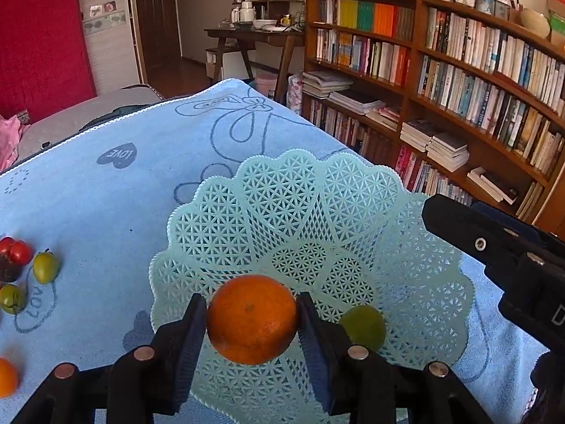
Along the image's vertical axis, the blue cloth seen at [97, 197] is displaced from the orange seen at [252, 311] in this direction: up.
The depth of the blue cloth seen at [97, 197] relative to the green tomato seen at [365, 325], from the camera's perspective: farther.
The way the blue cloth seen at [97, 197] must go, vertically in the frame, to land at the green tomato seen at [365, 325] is down.
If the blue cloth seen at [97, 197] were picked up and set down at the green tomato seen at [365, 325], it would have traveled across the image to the right.
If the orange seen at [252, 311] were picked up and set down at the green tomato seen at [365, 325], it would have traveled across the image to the right.
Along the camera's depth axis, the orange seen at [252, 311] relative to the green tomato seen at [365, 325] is closer.
